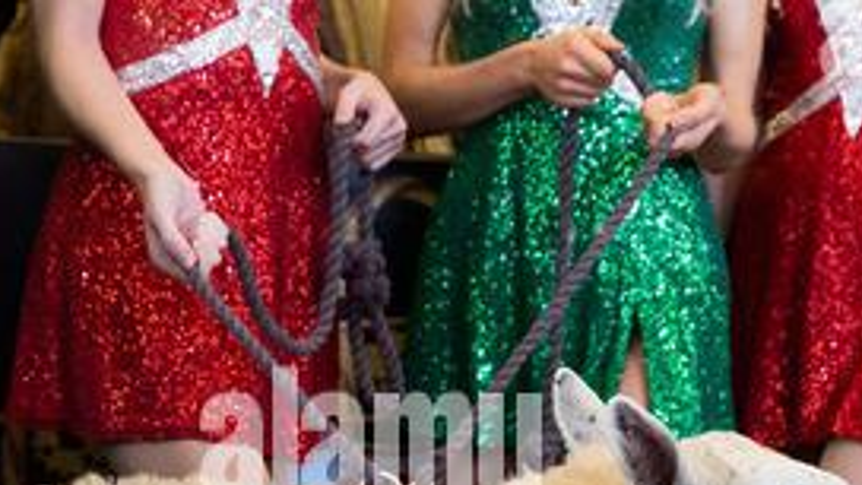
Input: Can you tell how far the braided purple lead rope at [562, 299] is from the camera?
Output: Approximately 2.61 m.
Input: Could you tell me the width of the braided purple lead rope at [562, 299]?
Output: Around 0.02 m across.
